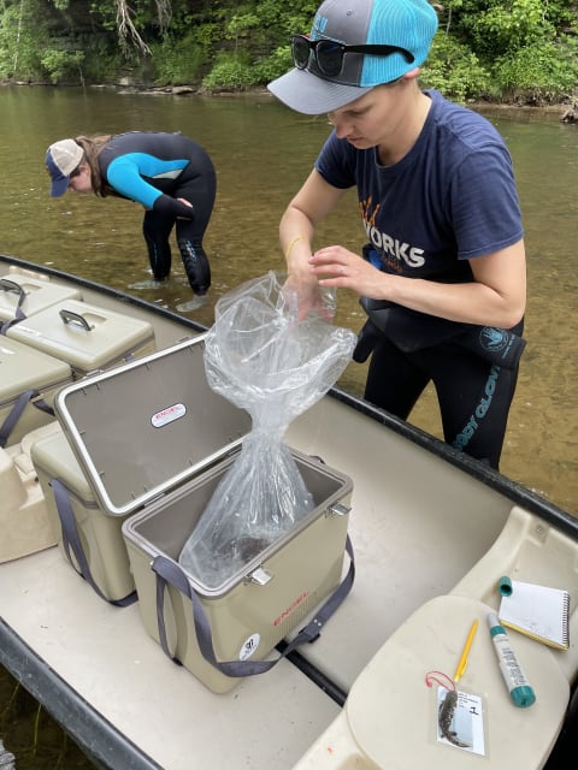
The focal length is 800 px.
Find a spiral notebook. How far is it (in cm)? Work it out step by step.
Pixel: (537, 612)
Edge pixels: (503, 596), (568, 632)
Apparent size = √((568 - 503)² + (632 - 596)²) = 74 px
Real size ≈ 13.0 cm
Distance from the camera = focal length × real size / apparent size = 800 × 13.0 / 74 = 140.5 cm
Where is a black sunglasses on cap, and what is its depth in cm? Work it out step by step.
Pixel: (335, 53)
Edge pixels: (292, 52), (414, 57)
Apparent size = √((414 - 292)² + (57 - 52)²) = 122 px
Real size ≈ 19.1 cm
Distance from the camera = focal length × real size / apparent size = 800 × 19.1 / 122 = 125.2 cm
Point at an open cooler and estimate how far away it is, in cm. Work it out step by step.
Pixel: (174, 485)
Edge pixels: (108, 372), (282, 637)
Apparent size = √((282 - 108)² + (637 - 372)²) = 317 px
Real size ≈ 59.5 cm
Distance from the camera = focal length × real size / apparent size = 800 × 59.5 / 317 = 150.2 cm
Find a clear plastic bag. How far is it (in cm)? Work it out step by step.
Pixel: (272, 401)
Edge pixels: (222, 584), (282, 278)
Apparent size = √((282 - 222)² + (584 - 278)²) = 312 px
Real size ≈ 59.4 cm
Distance from the camera = focal length × real size / apparent size = 800 × 59.4 / 312 = 152.3 cm
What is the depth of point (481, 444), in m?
1.649
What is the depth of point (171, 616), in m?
1.405
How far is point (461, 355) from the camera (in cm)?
156.6
